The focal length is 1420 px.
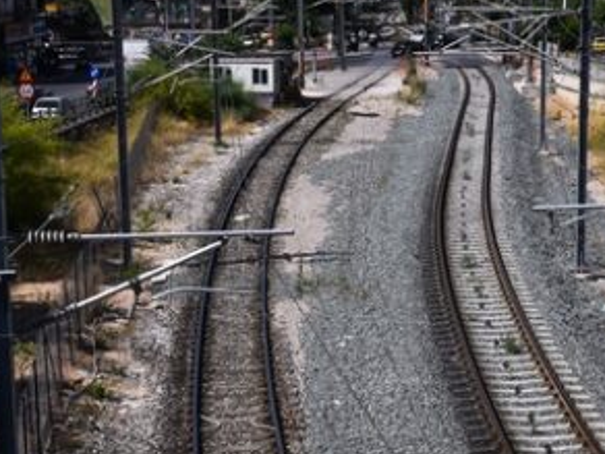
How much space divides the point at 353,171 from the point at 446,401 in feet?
51.5

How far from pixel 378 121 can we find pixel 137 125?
8.42 m

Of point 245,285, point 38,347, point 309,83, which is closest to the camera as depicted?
point 38,347

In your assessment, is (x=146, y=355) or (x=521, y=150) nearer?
(x=146, y=355)

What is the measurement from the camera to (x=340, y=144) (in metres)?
35.4

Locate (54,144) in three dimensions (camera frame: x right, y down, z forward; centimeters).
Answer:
(-422, -141, 2453)

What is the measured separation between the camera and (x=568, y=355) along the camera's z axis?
16.9 meters

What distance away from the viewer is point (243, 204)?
27.3m

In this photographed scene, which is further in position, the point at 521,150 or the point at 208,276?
the point at 521,150

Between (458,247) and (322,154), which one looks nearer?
(458,247)

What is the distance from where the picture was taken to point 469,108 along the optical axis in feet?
143

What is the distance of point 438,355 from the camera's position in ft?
55.5

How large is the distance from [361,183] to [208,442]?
597 inches

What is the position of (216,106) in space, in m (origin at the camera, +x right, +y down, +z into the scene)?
(-2.05, -2.87, 34.31)

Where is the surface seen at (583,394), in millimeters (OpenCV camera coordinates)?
(3083, 1841, 15430)

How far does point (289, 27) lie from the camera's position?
6528 centimetres

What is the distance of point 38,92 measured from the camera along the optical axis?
4659 cm

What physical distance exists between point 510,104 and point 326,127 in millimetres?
8413

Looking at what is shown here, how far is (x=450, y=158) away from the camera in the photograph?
1248 inches

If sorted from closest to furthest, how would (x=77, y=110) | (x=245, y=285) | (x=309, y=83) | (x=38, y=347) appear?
1. (x=38, y=347)
2. (x=245, y=285)
3. (x=77, y=110)
4. (x=309, y=83)

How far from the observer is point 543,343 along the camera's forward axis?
17.4m

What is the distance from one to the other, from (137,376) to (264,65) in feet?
89.3

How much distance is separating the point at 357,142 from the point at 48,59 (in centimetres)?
3027
